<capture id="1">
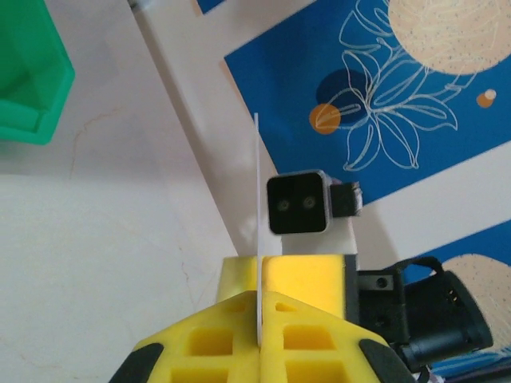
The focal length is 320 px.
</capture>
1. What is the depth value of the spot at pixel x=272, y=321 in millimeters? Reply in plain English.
Somewhere near 72 millimetres.
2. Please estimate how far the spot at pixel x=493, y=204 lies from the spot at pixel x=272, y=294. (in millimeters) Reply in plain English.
Around 617 millimetres, point to point.
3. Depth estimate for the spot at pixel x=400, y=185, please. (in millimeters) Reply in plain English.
Roughly 591 millimetres.
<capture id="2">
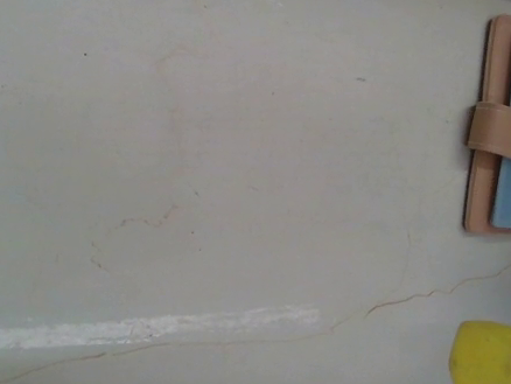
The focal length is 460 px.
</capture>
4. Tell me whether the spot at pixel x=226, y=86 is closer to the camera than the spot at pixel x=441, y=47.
yes
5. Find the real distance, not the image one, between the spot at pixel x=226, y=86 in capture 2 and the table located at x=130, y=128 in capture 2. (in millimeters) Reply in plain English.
roughly 40 millimetres
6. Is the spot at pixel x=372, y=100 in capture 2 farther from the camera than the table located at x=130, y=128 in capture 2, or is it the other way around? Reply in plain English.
That would be the spot at pixel x=372, y=100 in capture 2.
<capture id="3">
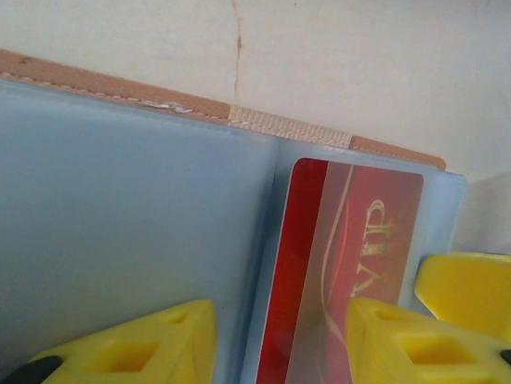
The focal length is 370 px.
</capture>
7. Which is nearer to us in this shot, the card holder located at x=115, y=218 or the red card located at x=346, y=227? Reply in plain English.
the card holder
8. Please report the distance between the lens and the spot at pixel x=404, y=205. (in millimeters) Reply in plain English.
That's 109 millimetres.
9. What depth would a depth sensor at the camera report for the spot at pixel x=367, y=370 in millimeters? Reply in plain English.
I'd say 75 millimetres.
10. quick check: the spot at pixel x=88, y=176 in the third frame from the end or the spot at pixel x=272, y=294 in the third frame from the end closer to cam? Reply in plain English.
The spot at pixel x=272, y=294 in the third frame from the end is nearer the lens.
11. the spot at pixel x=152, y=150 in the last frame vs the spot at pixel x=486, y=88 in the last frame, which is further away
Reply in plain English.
Probably the spot at pixel x=486, y=88 in the last frame.
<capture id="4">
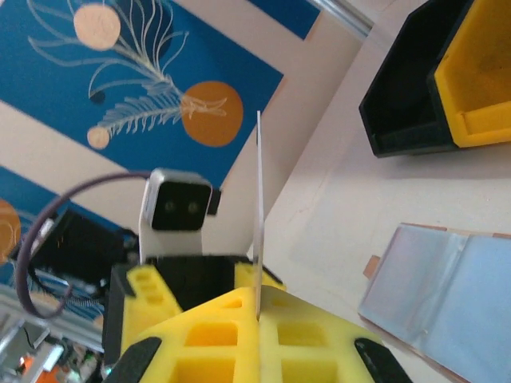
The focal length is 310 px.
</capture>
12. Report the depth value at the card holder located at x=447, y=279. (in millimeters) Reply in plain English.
About 244 millimetres from the camera.
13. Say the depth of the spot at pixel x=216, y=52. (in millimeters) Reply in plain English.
Depth: 776 millimetres.
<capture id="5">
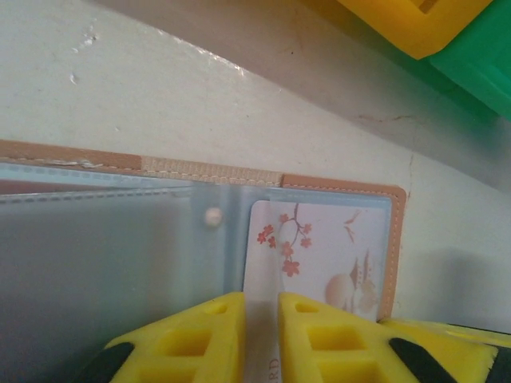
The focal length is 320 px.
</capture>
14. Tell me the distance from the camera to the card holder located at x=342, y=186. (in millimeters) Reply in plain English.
The depth is 119 millimetres.
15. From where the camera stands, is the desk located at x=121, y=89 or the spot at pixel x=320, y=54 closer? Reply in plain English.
The desk located at x=121, y=89 is closer to the camera.
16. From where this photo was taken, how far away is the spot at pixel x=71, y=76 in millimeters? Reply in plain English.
It's about 76 millimetres away.
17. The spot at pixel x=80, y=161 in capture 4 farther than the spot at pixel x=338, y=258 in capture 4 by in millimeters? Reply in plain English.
316 millimetres behind.
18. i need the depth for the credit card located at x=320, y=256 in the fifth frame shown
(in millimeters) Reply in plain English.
That's 112 millimetres.
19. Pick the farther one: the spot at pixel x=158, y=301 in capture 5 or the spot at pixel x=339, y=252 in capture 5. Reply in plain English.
The spot at pixel x=339, y=252 in capture 5 is more distant.
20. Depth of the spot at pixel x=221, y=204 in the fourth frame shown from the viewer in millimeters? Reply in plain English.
It's 790 millimetres away.
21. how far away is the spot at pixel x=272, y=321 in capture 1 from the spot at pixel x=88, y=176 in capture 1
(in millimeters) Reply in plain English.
About 321 millimetres apart.
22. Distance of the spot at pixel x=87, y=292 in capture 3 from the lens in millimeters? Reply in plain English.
About 74 millimetres.
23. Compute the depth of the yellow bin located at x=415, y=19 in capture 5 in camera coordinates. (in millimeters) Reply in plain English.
88 millimetres or so.
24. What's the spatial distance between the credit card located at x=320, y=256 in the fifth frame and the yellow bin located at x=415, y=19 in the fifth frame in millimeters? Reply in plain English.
They're about 79 millimetres apart.
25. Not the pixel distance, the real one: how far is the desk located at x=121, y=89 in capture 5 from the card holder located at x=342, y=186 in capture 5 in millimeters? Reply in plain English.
Straight line: 82 millimetres.
